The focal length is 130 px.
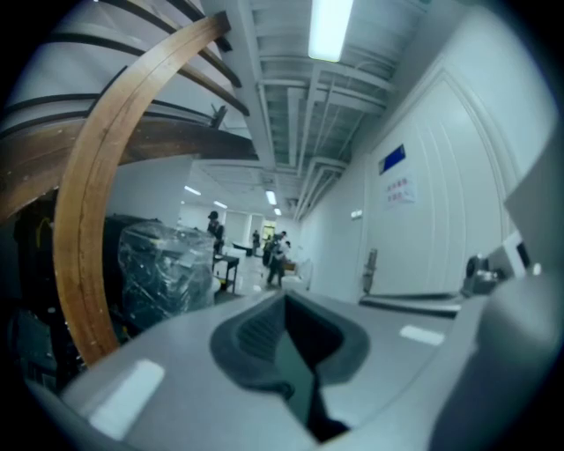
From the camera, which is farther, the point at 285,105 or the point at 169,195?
the point at 169,195

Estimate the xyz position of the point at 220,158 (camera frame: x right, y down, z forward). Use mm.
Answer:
(-1112, -1199, 2100)

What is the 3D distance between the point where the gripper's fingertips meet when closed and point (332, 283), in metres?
1.768

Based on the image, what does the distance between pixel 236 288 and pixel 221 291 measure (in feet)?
1.616

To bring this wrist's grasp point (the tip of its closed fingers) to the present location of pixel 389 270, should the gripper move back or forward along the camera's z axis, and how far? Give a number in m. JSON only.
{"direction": "forward", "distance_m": 0.570}

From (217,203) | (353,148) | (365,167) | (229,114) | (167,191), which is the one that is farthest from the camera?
(217,203)

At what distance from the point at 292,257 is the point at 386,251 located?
3943mm

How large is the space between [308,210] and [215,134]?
357.6 centimetres

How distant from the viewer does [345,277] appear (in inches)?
50.88

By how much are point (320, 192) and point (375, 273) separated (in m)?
2.340

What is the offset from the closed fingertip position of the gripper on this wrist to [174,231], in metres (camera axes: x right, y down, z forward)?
(-0.729, -0.018, 0.635)

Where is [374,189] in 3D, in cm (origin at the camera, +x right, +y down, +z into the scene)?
(76.9, -30.7, 97.7)

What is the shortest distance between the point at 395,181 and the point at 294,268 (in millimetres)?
3702

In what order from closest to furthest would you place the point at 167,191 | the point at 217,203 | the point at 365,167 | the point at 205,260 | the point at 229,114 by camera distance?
the point at 205,260 < the point at 365,167 < the point at 167,191 < the point at 229,114 < the point at 217,203

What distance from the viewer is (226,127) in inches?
122.58

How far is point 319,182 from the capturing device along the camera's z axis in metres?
2.549

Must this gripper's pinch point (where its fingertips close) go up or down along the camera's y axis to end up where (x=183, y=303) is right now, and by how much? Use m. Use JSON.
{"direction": "down", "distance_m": 0.460}

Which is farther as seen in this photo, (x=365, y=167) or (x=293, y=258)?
(x=293, y=258)

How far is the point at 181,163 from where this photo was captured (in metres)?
1.830

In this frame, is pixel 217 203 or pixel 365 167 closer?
pixel 365 167

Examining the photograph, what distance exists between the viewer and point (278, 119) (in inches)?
56.26

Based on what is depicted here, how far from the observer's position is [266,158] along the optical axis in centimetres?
200.3

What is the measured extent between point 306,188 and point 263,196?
1612 millimetres

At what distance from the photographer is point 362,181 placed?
47.19 inches

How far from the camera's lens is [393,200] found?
0.728 metres

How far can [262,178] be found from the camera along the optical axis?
123.70 inches

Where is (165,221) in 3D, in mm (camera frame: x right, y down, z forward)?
(-1881, -72, 1715)
